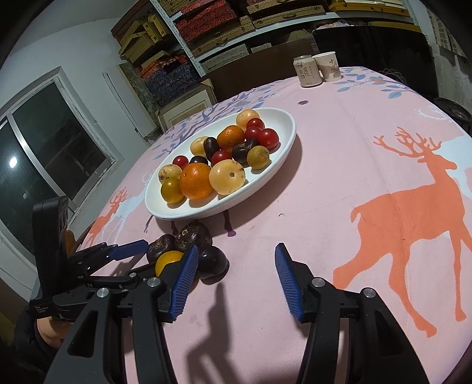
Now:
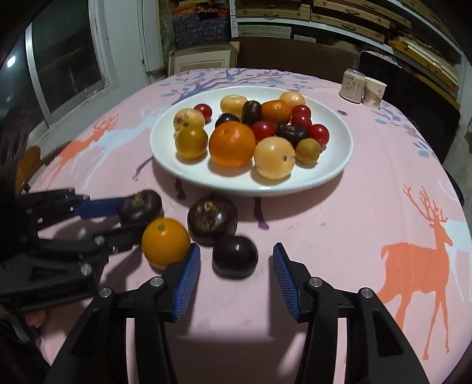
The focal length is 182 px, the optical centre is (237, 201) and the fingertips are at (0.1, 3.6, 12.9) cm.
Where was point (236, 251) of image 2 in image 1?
[205, 257]
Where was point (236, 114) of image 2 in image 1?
[201, 153]
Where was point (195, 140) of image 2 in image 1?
[172, 188]
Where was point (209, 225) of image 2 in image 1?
[185, 245]
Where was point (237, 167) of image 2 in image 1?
[207, 195]
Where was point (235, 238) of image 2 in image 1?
[202, 249]
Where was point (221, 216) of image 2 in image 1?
[193, 236]
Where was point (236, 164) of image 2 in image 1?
[203, 194]
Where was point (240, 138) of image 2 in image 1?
[198, 174]
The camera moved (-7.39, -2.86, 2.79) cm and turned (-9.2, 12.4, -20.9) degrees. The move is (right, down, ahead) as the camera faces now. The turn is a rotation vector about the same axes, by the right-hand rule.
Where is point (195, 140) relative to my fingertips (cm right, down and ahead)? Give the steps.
Match in image 1: (172, 188)
Lens distortion: small
Without the rotation = (172, 188) rotated by (9.2, -12.4, 20.9) degrees = (137, 122)
Disparity in x = 137 - 195 = -58 px
Pixels from centre = 137 - 237 = -100 px
Depth = (focal length * move right - pixels from centre * move ahead) / disparity = (182 * (-7.39) - (-100) * 2.79) / (-58) = (-1344.98 - (-279)) / (-58) = -1065.98 / (-58) = 18.4 cm
Right of the camera ≈ -4.5 cm
Down from the camera ≈ -6.5 cm
Offset = (right, down, depth) - fingertips = (-4.5, -6.5, 18.4) - (0.1, 3.6, 12.9) = (-4.6, -10.1, 5.5) cm
Between the fingers? no
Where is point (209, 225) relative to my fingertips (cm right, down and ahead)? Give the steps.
Match in image 1: (185, 245)
Lens distortion: small
Without the rotation = (185, 245) rotated by (9.2, -12.4, 20.9) degrees = (133, 188)
Disparity in x = 133 - 209 = -76 px
Pixels from centre = 133 - 237 = -104 px
Depth = (focal length * move right - pixels from centre * move ahead) / disparity = (182 * (-7.39) - (-104) * 2.79) / (-76) = (-1344.98 - (-290.16)) / (-76) = -1054.82 / (-76) = 13.9 cm
Right of the camera = (x - centre x) * depth / focal length = (209 - 237) * 13.9 / 182 = -2.1 cm
Down from the camera = (y - centre y) * depth / focal length = (225 - 201) * 13.9 / 182 = 1.8 cm
Offset = (right, down, depth) - fingertips = (-2.1, 1.8, 13.9) - (0.1, 3.6, 12.9) = (-2.2, -1.8, 1.0) cm
Between the fingers? maybe
